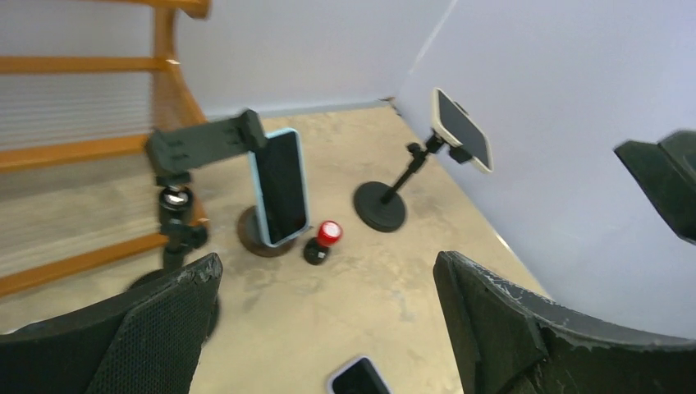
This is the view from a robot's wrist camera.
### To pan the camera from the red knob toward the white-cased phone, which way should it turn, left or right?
Right

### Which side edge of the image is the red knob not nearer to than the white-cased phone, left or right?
Right

